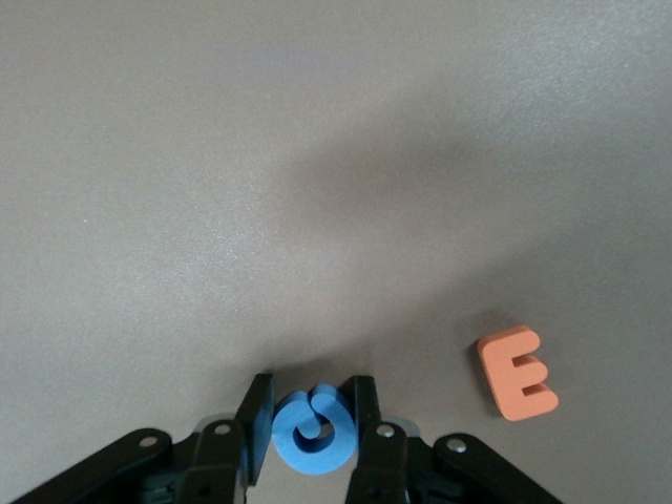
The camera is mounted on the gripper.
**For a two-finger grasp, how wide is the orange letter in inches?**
0.8 inches

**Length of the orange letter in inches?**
1.3 inches

